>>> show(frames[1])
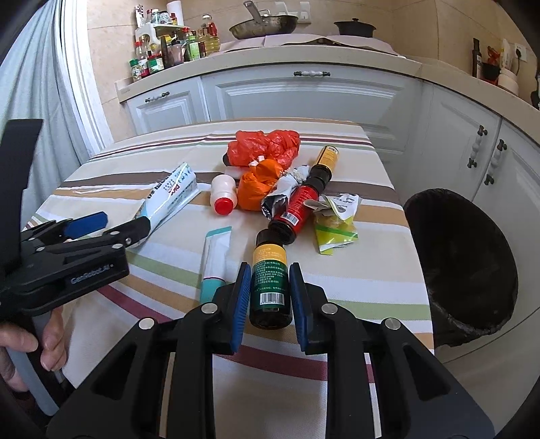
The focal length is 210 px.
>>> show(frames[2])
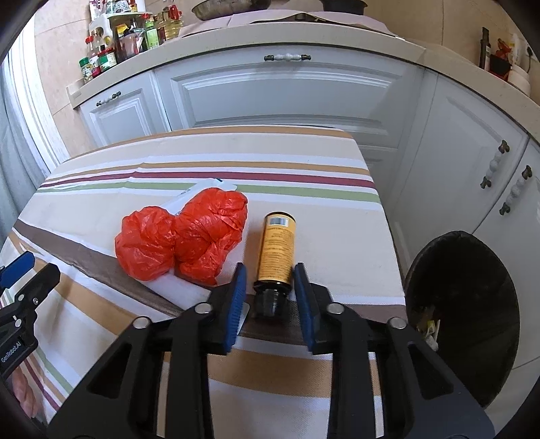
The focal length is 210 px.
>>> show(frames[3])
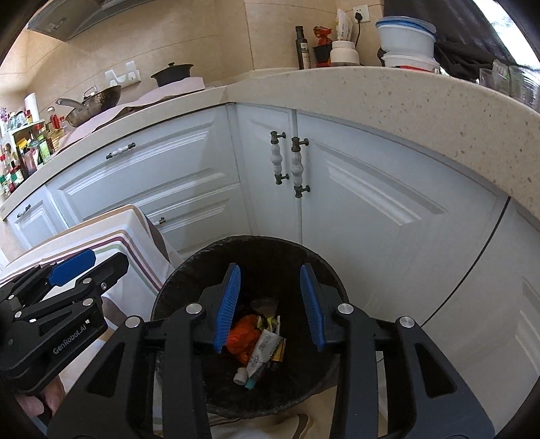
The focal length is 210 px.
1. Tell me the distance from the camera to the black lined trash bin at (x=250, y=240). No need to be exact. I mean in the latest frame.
Maybe 34 centimeters.
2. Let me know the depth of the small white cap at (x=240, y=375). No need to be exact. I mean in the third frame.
The camera is 29 centimeters from the small white cap at (x=240, y=375).
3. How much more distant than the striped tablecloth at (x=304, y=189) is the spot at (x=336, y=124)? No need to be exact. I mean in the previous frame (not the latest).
38 centimeters behind.
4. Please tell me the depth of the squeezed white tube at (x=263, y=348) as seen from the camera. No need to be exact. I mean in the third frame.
The camera is 31 centimeters from the squeezed white tube at (x=263, y=348).
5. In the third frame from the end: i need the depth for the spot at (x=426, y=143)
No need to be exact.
It's about 56 centimeters away.
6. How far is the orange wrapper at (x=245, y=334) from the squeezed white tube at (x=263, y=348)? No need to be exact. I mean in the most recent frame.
My estimate is 4 centimeters.
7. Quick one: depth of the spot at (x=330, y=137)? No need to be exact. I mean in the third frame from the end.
Maybe 32 centimeters.
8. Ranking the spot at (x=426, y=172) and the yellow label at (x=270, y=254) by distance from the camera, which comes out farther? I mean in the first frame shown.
It would be the spot at (x=426, y=172).
